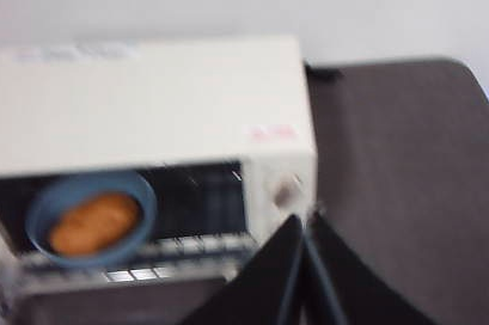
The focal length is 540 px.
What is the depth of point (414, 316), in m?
0.086
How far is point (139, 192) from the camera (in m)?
0.569
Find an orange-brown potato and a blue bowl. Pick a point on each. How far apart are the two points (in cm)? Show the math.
Orange-brown potato: at (101, 220), depth ≈ 53.3 cm
Blue bowl: at (77, 189), depth ≈ 56.5 cm
Offset in the image plane ≈ 4.6 cm
Depth offset = 56.5 - 53.3 = 3.2 cm
Straight-line distance = √(offset in the image plane² + depth offset²) = √(4.6² + 3.2²) = 5.6 cm
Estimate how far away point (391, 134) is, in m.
0.835
